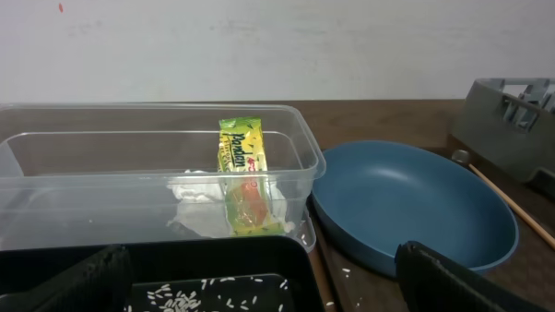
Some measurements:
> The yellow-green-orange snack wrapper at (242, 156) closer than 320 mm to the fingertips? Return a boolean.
True
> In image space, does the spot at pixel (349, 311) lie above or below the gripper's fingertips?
Below.
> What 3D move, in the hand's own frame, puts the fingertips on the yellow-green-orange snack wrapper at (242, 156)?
Left 20 mm, then down 70 mm, then forward 210 mm.
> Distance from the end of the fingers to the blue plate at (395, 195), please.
326 mm.
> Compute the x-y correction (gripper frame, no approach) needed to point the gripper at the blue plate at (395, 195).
Right 168 mm, then down 140 mm.
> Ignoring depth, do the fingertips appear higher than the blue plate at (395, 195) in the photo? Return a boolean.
False.
